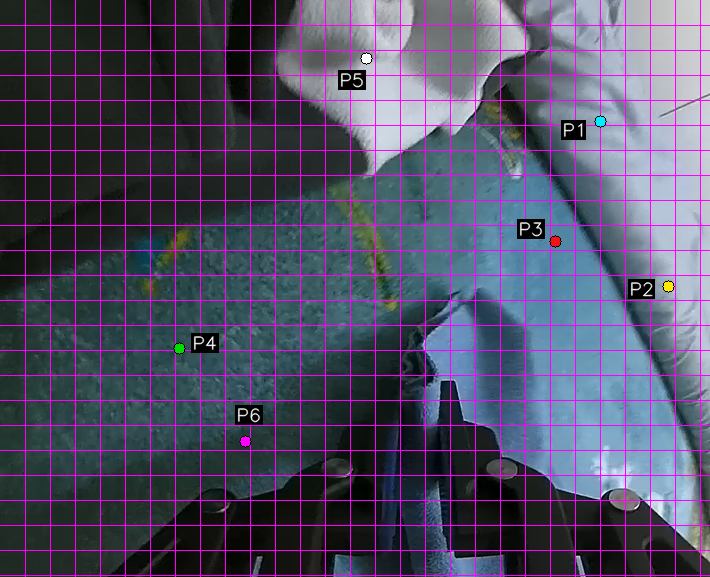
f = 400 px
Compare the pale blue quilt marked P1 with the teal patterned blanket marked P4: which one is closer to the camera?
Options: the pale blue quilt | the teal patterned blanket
the teal patterned blanket

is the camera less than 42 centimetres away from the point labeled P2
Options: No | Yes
Yes

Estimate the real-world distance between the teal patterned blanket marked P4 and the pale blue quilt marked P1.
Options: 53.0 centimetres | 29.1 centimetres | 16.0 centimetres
29.1 centimetres

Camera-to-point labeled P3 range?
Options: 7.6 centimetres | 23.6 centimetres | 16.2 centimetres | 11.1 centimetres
23.6 centimetres

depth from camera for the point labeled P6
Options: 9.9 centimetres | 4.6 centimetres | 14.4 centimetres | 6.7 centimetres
9.9 centimetres

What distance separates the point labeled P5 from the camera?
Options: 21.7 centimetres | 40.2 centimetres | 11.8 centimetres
11.8 centimetres

